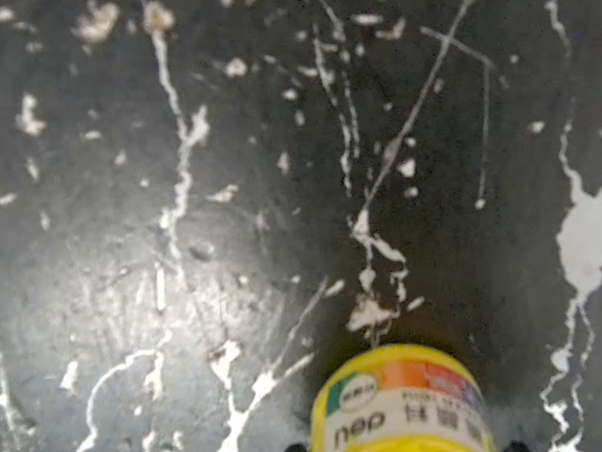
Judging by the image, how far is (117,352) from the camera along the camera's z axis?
0.106 m

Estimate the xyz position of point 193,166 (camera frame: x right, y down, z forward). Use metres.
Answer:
(-0.016, -0.009, 0.088)

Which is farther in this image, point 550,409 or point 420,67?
point 550,409

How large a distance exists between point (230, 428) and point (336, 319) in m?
0.030

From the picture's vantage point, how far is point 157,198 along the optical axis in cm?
9.1

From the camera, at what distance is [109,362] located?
10.7cm

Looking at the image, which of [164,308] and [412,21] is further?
[164,308]

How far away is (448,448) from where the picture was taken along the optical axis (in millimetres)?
78

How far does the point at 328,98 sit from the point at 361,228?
0.84 inches

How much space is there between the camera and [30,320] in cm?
10.4

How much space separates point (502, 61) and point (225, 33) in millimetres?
41

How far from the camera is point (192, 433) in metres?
0.113

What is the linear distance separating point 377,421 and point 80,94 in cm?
6.2

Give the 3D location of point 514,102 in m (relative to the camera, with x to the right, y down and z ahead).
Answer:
(0.033, -0.018, 0.078)

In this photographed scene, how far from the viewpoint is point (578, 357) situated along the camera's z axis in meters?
0.099

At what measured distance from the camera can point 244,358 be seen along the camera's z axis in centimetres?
10.4

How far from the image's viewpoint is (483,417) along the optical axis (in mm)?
91

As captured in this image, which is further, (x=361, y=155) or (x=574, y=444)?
(x=574, y=444)

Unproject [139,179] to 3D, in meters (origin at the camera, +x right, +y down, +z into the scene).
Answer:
(-0.024, -0.007, 0.090)

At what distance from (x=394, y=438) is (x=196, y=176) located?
0.155 feet
